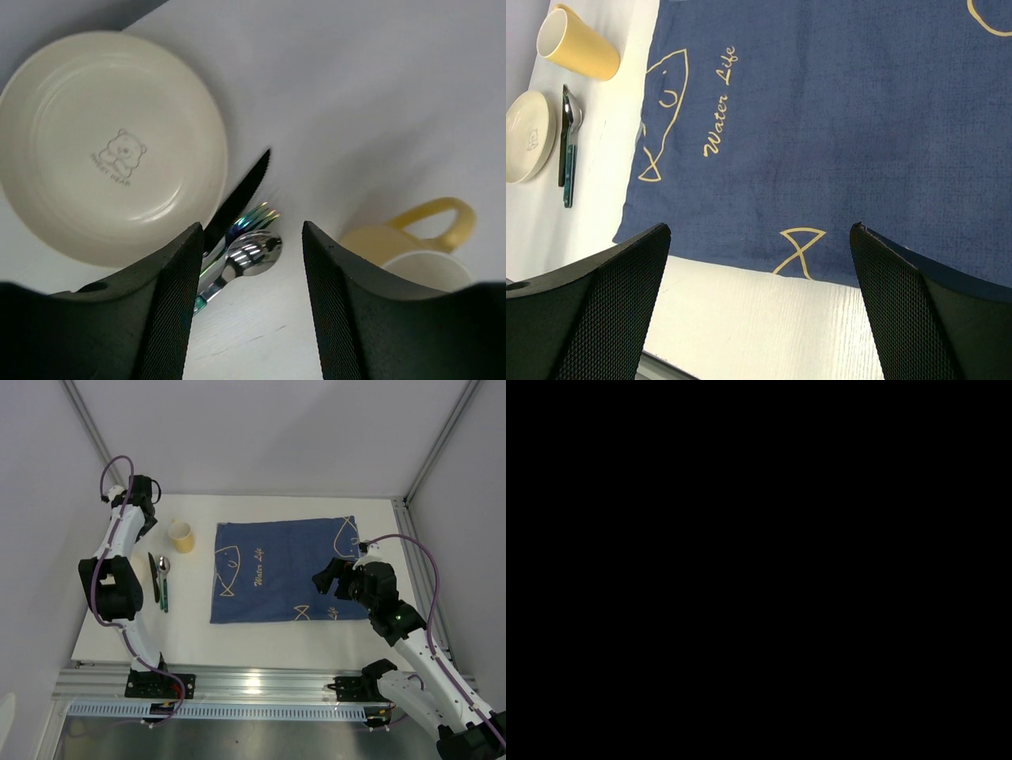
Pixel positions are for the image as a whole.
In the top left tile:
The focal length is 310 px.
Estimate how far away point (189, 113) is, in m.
0.275
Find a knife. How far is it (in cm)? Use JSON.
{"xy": [241, 193], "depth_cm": 28.3}
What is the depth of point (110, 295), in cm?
6.7
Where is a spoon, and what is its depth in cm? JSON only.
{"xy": [253, 253], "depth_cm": 27.1}
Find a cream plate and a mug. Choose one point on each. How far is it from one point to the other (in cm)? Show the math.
Cream plate: at (110, 146), depth: about 27.8 cm
Mug: at (411, 246), depth: about 19.9 cm
Gap in the image plane: about 24.4 cm
Depth gap = 27.8 - 19.9 = 7.9 cm
Straight-line distance = sqrt(gap in the image plane^2 + depth gap^2) = sqrt(24.4^2 + 7.9^2) = 25.6 cm
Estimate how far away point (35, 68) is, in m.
0.248
